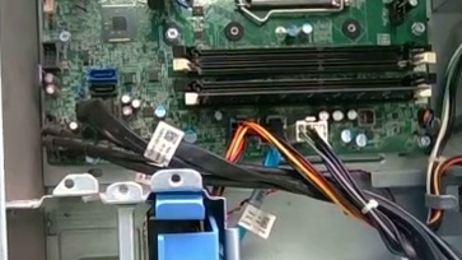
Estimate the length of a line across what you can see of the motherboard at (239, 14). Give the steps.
Actual span ≈ 24.4 cm
Edge pixels: (41, 14), (427, 14)
Apparent span = 427 − 41 = 386 px
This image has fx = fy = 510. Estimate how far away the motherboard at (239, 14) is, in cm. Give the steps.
Depth = focal length × actual span / apparent span = 510 × 24.4 / 386 = 32.2 cm
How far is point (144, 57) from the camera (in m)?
0.311
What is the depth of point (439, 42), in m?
0.329
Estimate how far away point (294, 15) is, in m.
0.315
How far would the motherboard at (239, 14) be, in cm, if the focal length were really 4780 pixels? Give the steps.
Depth = focal length × actual span / apparent span = 4780 × 24.4 / 386 = 302.2 cm
